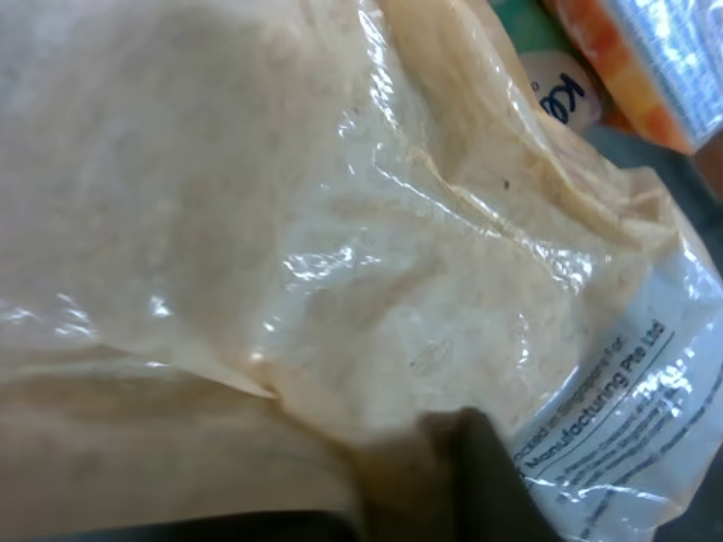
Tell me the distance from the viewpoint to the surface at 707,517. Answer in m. Approx. 0.140 m
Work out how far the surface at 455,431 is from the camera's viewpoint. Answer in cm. Approx. 8.1 cm
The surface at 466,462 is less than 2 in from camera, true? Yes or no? No
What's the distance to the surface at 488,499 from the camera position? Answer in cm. Approx. 6.0 cm
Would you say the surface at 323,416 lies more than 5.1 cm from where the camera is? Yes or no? Yes
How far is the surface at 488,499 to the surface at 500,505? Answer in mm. Approx. 2 mm
